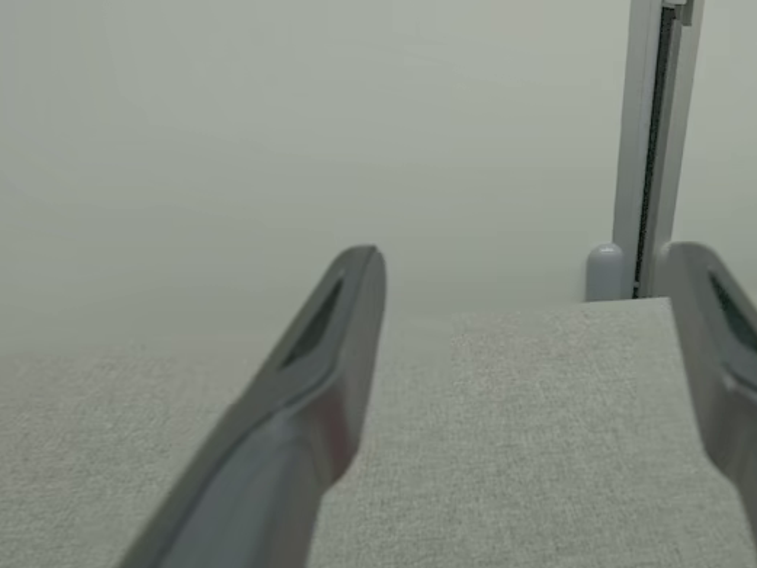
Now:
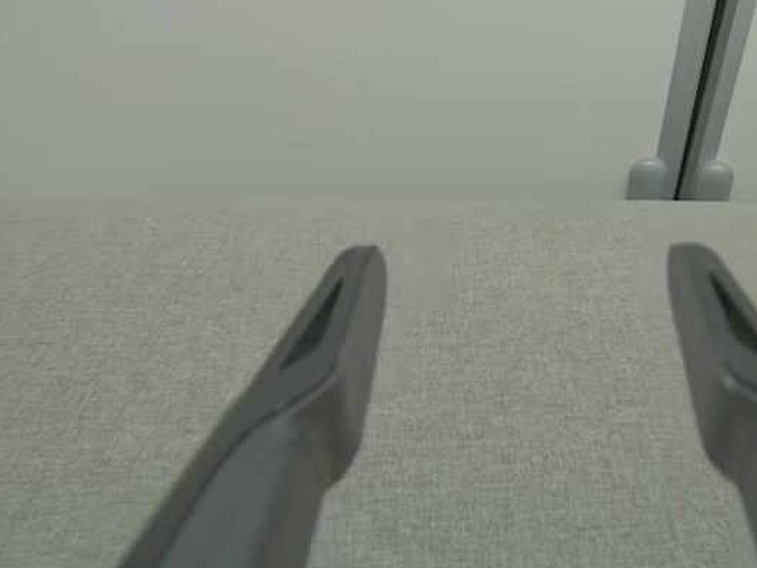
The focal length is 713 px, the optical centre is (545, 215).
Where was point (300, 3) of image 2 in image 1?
[241, 122]
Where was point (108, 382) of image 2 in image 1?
out of view
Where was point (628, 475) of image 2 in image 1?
out of view
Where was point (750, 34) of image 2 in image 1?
[690, 116]
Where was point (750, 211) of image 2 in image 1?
hidden
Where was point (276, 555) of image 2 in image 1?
on the gripper
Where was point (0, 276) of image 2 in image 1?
out of view
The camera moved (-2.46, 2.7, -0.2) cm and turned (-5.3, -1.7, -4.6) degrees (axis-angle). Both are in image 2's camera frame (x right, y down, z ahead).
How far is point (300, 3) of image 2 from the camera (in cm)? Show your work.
Match in image 1: (241, 122)
Lens distortion: small
Without the rotation = (241, 122) rotated by (5.3, 1.7, 4.6) degrees = (272, 32)
Shift in y = 32 - 3 = 29 px
Pixels from centre = 32 - 215 = -183 px
Depth = (focal length * move down - pixels from centre * move ahead) / shift = (713 * 2.7 - (-183) * (-0.2)) / 29 = (1925.1 - 36.6) / 29 = 1888.5 / 29 = 65.1 cm
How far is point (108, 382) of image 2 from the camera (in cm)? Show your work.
Match in image 1: out of view, so can't triangulate
Depth by eye: about 26.2 cm
